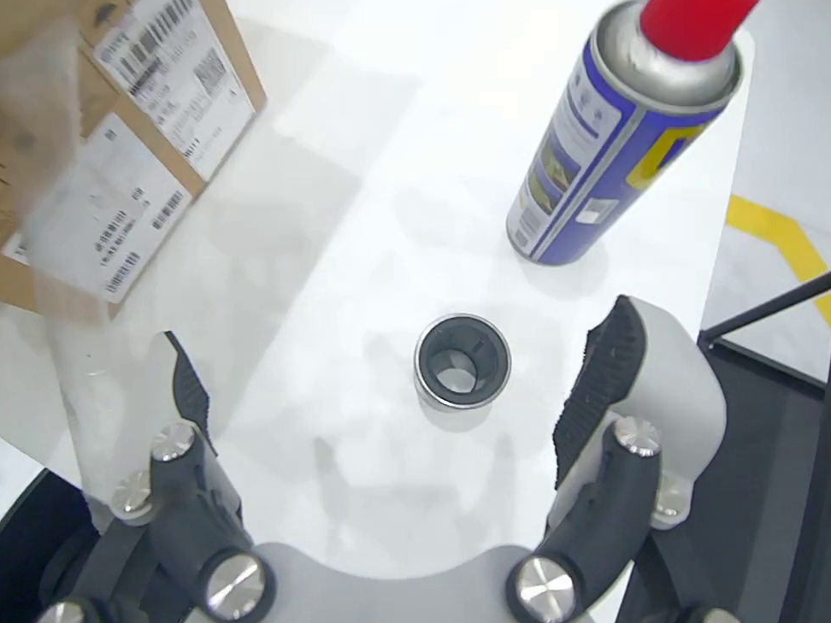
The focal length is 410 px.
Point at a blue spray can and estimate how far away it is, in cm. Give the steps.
Location: (627, 129)
Edge pixels: (582, 49), (686, 151)
Span in pixels = √((686 - 582)² + (151 - 49)²) = 146 px
Physical span ≈ 6.2 cm
Distance from the camera = focal length · physical span / span in pixels = 410 · 6.2 / 146 = 17.4 cm
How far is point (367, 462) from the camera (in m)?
0.267
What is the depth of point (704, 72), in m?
0.142
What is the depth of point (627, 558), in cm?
6.5
